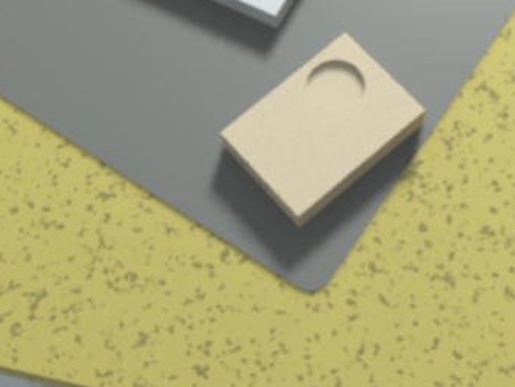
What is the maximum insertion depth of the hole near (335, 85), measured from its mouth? 0.3 centimetres
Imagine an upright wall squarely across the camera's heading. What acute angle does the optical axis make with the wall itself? 21°
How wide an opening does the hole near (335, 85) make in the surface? 3.3 centimetres
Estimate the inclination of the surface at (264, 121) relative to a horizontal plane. 0°
